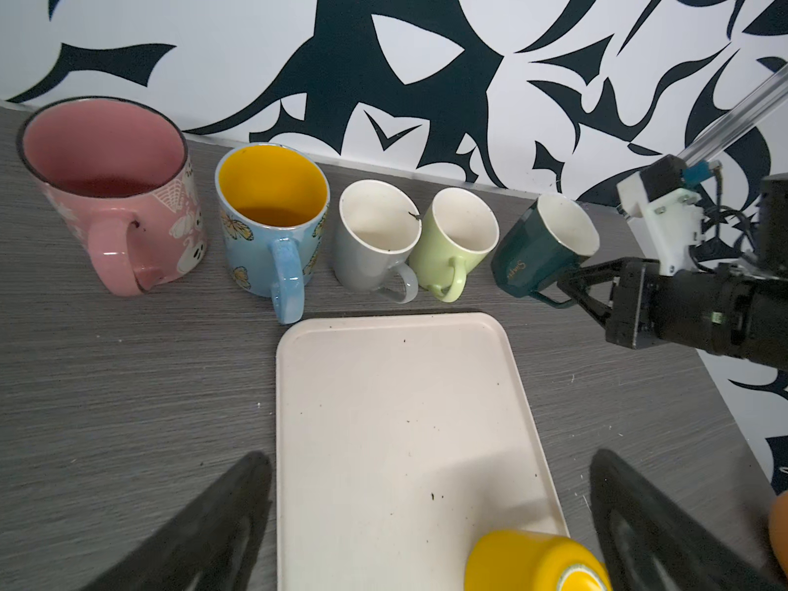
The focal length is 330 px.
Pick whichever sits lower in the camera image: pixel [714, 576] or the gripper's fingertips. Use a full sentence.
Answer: In the camera image, pixel [714, 576] appears lower than the gripper's fingertips.
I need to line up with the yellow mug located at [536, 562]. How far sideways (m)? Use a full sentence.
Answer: To be in line with the yellow mug located at [536, 562], the fingertips should slide 0.080 m right.
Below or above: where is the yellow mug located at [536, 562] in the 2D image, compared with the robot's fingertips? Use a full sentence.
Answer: In the 2D image, the yellow mug located at [536, 562] is below the robot's fingertips.
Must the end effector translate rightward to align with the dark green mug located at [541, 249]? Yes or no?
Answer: Yes
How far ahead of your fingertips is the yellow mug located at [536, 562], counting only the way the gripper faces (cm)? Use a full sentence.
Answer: Ignoring sideways offset, the yellow mug located at [536, 562] is ahead of the fingertips along the gripper's axis by 6.5 cm.
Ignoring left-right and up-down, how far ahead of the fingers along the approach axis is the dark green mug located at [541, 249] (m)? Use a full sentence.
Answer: Along the tool axis, the dark green mug located at [541, 249] sits beyond the tool tip by 0.266 m.
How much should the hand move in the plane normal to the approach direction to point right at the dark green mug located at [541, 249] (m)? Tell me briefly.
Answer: You'd move 0.124 m right and 0.040 m down.
